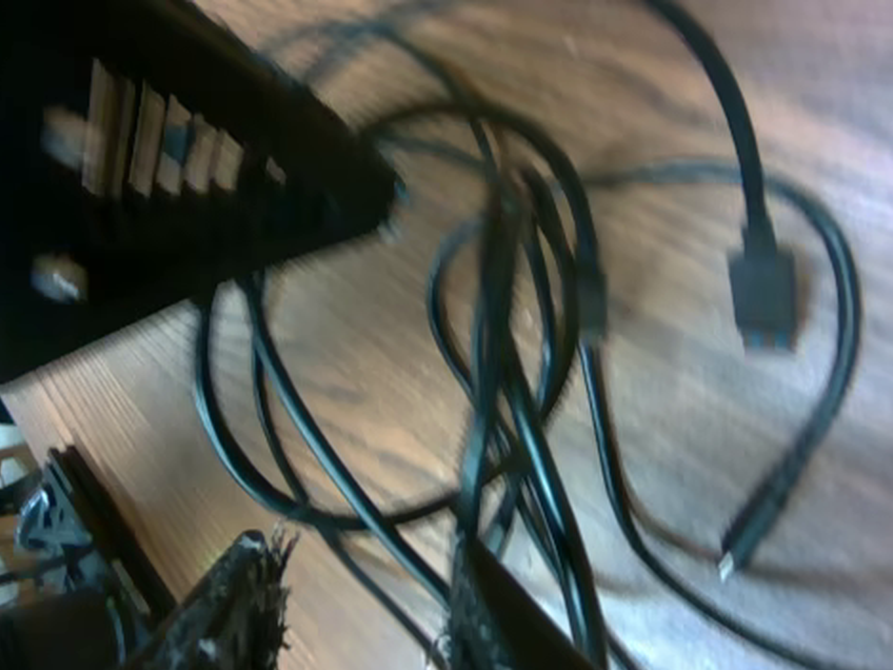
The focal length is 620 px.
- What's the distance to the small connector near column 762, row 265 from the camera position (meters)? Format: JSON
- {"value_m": 0.169}
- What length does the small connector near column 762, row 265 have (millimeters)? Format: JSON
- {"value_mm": 30}
